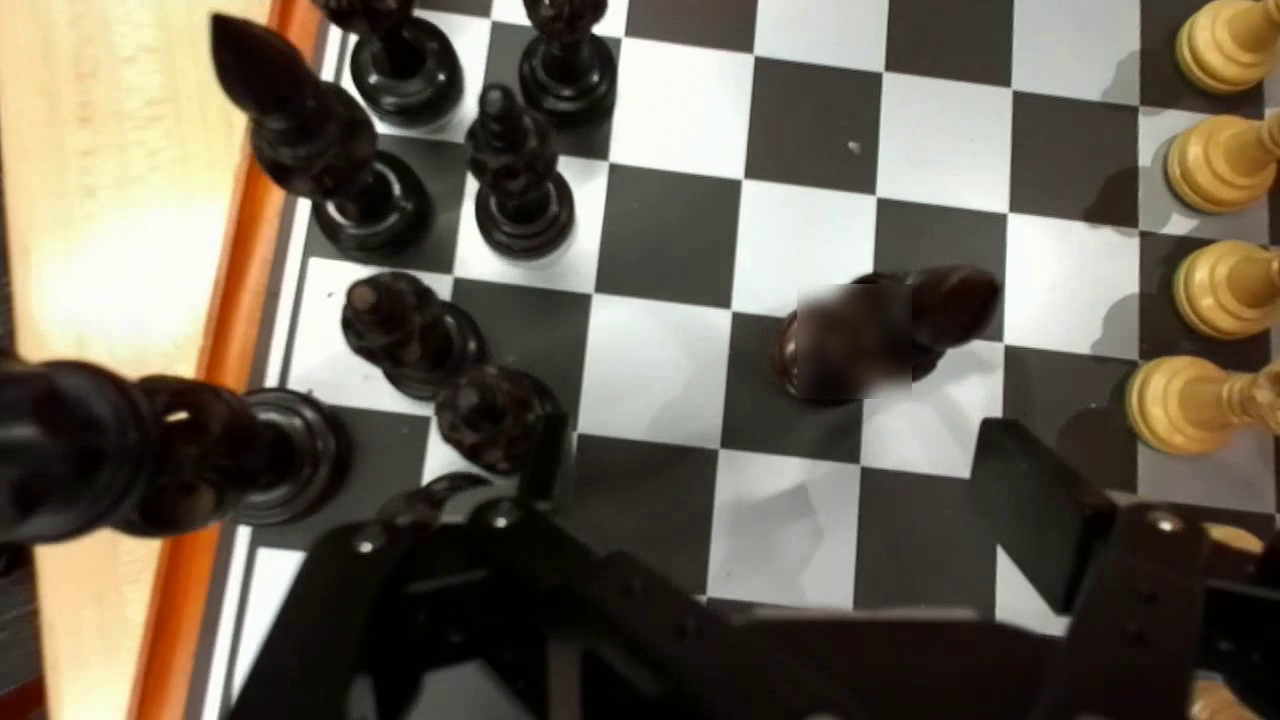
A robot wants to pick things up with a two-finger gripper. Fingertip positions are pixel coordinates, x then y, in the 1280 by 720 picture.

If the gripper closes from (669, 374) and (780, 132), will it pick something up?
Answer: No

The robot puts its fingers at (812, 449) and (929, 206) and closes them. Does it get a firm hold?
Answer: Yes

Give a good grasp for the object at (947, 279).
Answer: [[836, 398], [929, 258]]

